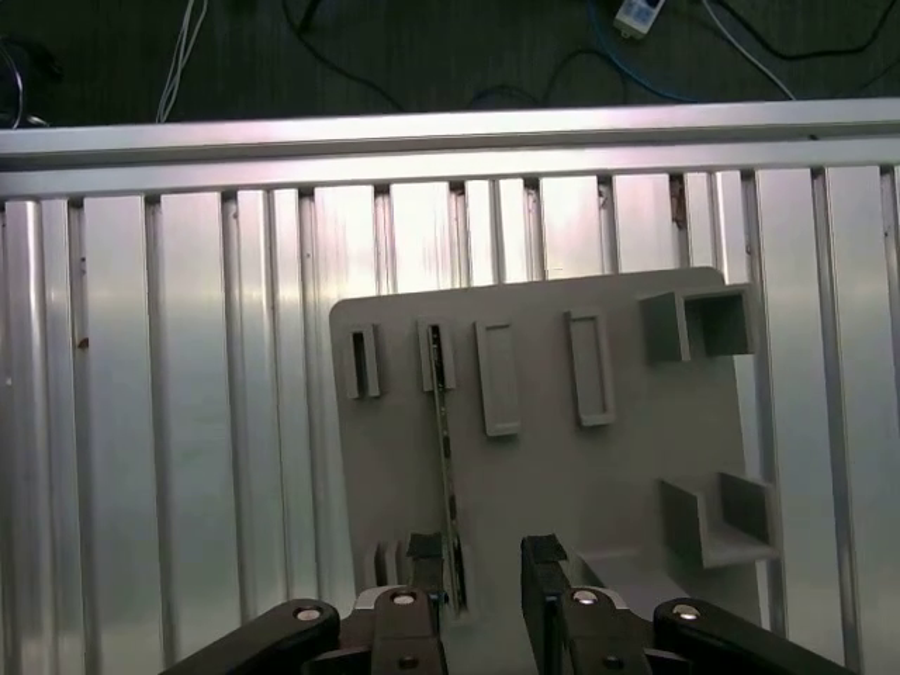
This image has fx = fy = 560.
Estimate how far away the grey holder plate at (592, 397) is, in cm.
29.1
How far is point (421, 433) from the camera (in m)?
0.281
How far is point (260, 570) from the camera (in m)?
0.285
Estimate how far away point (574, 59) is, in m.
1.172
